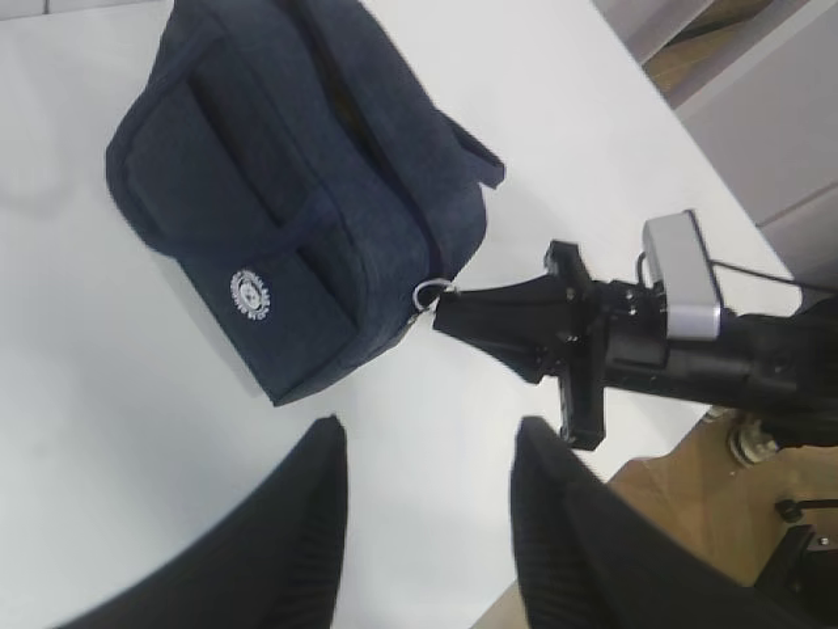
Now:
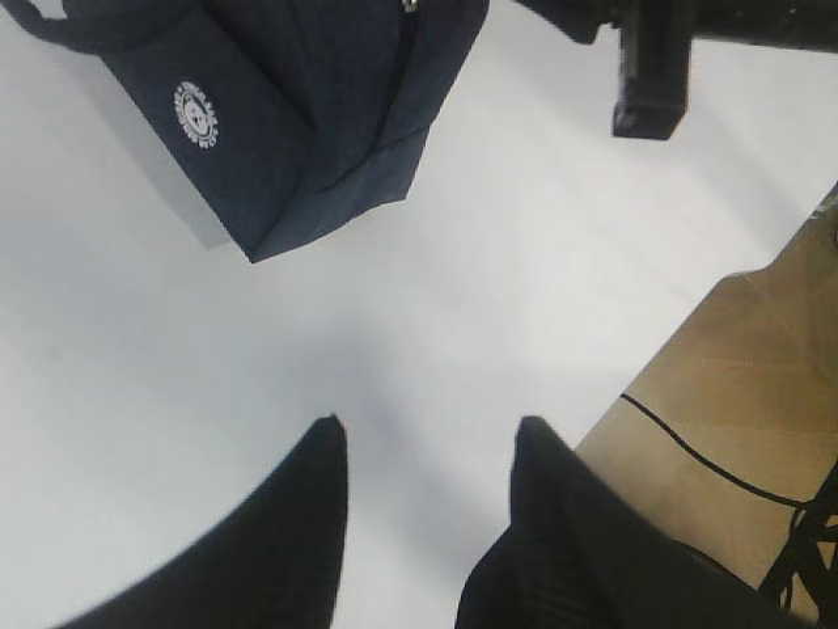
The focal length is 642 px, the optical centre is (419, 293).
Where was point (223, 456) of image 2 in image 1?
hidden
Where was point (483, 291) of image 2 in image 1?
[456, 417]
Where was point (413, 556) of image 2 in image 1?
out of view
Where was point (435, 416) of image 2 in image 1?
[405, 524]
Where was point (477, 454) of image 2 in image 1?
[438, 565]
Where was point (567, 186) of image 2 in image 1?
hidden
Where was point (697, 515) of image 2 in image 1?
out of view
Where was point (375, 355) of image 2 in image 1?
[359, 460]
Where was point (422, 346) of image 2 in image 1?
[400, 458]
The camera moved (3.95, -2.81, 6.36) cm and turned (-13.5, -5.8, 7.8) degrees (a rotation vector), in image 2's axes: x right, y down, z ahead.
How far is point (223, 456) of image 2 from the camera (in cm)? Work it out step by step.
In image 1: hidden, so can't triangulate
Estimated depth: about 34.8 cm
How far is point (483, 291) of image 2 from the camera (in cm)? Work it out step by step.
In image 1: (456, 417)
Lens distortion: small
Without the rotation = (456, 417) rotated by (13.5, 5.8, -7.8) degrees = (527, 255)
Shift in x = 527 - 483 = 44 px
Pixels from centre = 527 - 419 = 108 px
Depth = (focal length * move right - pixels from centre * move ahead) / shift = (642 * 3.95 - 108 * 6.36) / 44 = (2535.9 - 686.88) / 44 = 1849.02 / 44 = 42.0 cm
